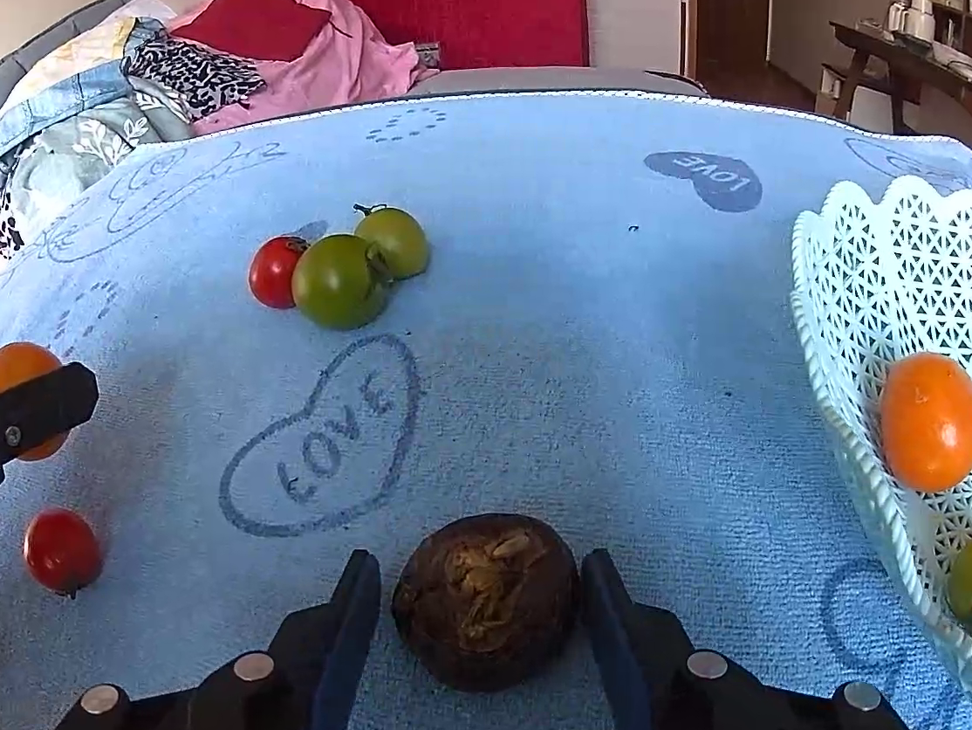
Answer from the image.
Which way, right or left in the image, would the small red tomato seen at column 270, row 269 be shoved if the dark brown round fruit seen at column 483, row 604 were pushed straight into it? left
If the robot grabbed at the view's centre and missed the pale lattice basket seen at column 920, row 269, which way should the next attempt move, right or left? right
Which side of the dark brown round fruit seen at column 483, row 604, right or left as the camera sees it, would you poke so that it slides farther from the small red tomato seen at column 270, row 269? left
